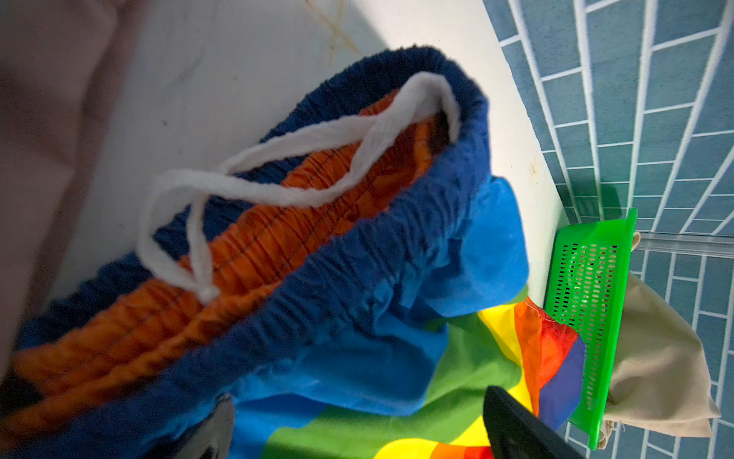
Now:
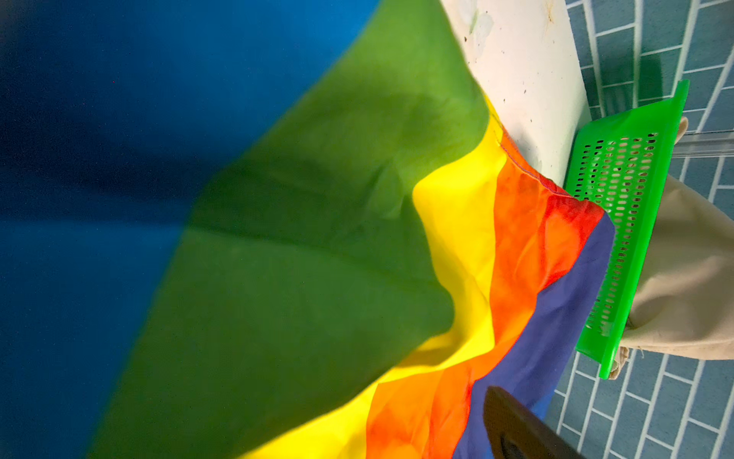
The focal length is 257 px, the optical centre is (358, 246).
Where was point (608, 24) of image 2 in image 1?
[575, 164]
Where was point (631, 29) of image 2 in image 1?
[591, 168]
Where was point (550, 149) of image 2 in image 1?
[537, 251]
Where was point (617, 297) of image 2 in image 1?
[598, 377]
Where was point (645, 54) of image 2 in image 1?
[603, 182]
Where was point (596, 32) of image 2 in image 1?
[567, 167]
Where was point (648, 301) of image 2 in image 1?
[623, 381]
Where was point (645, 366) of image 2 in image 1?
[630, 438]
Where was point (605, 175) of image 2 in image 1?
[581, 267]
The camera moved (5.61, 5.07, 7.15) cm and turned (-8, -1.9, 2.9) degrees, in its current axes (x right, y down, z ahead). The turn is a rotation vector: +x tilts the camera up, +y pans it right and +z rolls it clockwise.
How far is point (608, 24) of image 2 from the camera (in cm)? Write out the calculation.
Same point in image 1: (575, 164)
Lens distortion: small, but non-square pixels can throw off triangulation
Depth by eye ≈ 30.6 cm
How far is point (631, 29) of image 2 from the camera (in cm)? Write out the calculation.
Same point in image 1: (591, 168)
Lens distortion: small, but non-square pixels can throw off triangulation
Depth by eye ≈ 30.6 cm
